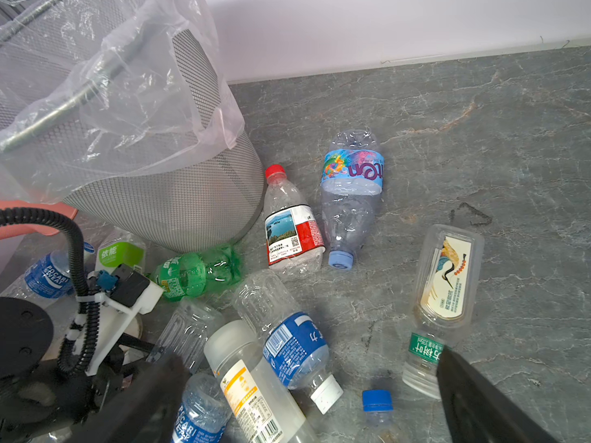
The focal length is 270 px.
- what's the real distance point (427, 181) to point (331, 27)
(A) 193 mm
(B) 332 mm
- B
- Estimate, in the real 3D scene, the distance from point (293, 415) to point (187, 182).
(A) 370 mm
(B) 264 mm
- B
- What distance is point (458, 411) from the camera at?
(A) 198 mm
(B) 82 mm
(C) 127 mm
(D) 308 mm
- B
- What's the camera's distance to point (7, 134)?
(A) 133 mm
(B) 205 mm
- B
- Between point (321, 364) and point (7, 134), what's the distance?
(A) 329 mm
(B) 719 mm
(C) 1062 mm
(D) 487 mm
- A
